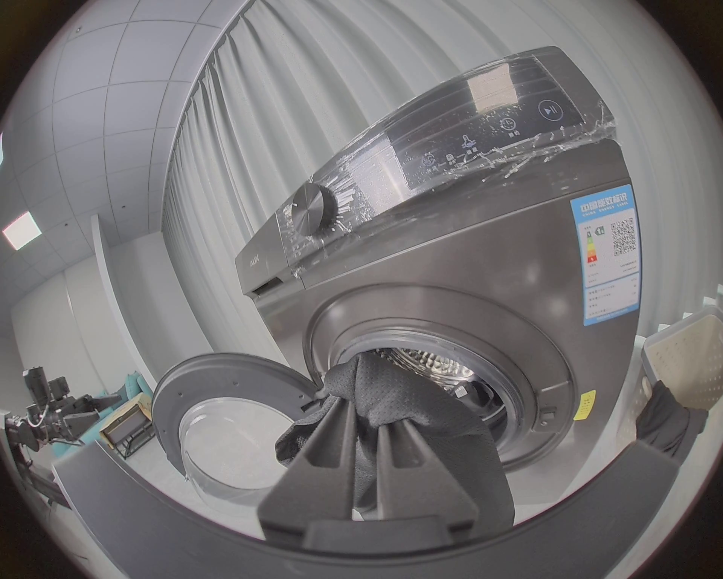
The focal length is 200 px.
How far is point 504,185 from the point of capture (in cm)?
11.9

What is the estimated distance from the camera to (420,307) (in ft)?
0.70

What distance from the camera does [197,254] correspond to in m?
1.84

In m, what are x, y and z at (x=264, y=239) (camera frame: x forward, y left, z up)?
(0.299, 0.161, 0.080)

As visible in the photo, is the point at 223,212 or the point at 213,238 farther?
the point at 213,238

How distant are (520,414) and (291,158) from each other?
117.7 centimetres

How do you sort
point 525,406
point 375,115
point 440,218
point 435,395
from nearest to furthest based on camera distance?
point 435,395 → point 440,218 → point 525,406 → point 375,115

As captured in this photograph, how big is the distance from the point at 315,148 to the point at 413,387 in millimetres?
978

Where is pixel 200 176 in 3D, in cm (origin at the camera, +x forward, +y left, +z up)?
(129.7, 146.3, 101.4)

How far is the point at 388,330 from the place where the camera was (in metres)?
0.25

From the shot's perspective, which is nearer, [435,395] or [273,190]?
[435,395]

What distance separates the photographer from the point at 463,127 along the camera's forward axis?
11.5 centimetres

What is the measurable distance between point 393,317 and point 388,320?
11mm

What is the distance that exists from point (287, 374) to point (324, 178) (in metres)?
0.35

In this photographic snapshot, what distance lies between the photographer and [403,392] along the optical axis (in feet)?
0.23

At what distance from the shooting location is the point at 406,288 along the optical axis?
0.690 feet

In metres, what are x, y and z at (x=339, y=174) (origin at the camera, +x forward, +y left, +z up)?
(0.190, 0.024, 0.121)

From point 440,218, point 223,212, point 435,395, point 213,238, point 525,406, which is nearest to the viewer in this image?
point 435,395

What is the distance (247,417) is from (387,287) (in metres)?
0.39

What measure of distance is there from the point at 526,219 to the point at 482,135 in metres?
0.07

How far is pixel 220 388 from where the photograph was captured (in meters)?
0.30

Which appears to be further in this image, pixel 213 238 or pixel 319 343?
pixel 213 238

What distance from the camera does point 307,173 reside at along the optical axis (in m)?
0.82
